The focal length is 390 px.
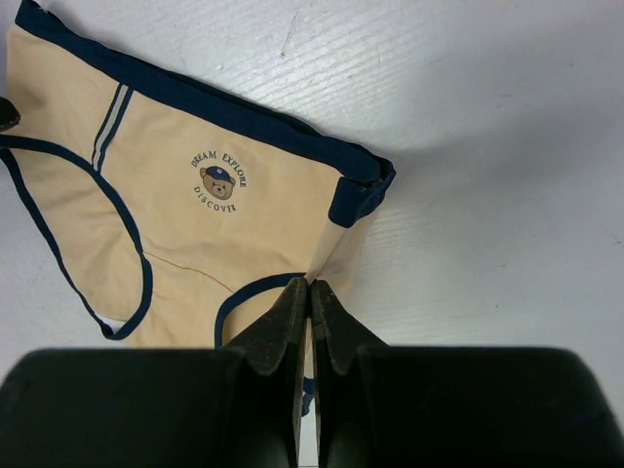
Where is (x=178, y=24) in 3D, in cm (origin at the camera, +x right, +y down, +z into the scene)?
(-7.0, -11.1, 20.3)

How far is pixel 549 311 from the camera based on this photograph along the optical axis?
0.211m

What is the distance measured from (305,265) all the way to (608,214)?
0.154 m

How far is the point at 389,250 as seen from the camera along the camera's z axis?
0.221 m

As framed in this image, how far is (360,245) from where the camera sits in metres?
0.217

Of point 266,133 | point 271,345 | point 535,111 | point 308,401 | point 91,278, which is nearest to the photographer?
point 271,345

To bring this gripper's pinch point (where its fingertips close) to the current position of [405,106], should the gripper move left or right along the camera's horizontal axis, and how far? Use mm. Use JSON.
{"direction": "right", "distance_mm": 50}

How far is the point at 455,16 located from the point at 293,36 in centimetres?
7.7

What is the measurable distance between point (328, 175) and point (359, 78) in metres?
0.051

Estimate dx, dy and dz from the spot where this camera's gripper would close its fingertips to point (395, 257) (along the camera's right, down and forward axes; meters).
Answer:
(0.052, -0.004, 0.073)

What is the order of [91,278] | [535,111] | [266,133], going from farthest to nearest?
[91,278] > [266,133] > [535,111]

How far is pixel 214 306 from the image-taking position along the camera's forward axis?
0.255 metres

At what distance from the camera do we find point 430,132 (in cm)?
19.3

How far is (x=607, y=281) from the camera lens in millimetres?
198

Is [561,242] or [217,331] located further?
[217,331]

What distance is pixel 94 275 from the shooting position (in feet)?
0.933

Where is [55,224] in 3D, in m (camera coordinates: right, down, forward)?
(-0.185, -0.006, 0.276)

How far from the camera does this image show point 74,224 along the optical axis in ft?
0.891

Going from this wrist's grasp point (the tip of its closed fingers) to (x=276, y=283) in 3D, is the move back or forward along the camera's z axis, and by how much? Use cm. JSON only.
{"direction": "forward", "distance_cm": 7.9}

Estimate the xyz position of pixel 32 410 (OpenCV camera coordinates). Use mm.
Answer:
(-22, 14, 30)

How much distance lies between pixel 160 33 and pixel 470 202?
0.624ft

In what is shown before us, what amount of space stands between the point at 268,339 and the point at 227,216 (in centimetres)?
15.5

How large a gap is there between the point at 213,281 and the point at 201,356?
221mm

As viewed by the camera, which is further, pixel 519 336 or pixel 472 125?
pixel 519 336

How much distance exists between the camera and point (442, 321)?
22.9cm

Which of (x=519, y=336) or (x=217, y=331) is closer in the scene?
(x=519, y=336)

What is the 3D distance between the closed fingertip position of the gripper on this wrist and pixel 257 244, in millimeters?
81
